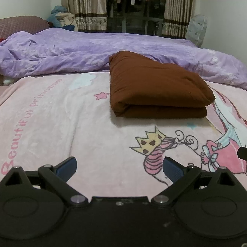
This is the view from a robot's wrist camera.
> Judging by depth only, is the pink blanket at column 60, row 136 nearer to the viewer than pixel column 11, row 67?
Yes.
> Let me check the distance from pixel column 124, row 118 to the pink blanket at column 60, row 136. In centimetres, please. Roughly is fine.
18 cm or so.
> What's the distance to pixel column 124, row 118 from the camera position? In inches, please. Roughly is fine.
Close to 15 in.
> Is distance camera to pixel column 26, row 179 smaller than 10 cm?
Yes.
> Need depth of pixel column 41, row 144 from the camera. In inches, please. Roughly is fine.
About 12 in.
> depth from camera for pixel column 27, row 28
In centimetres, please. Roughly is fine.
Around 112 cm.
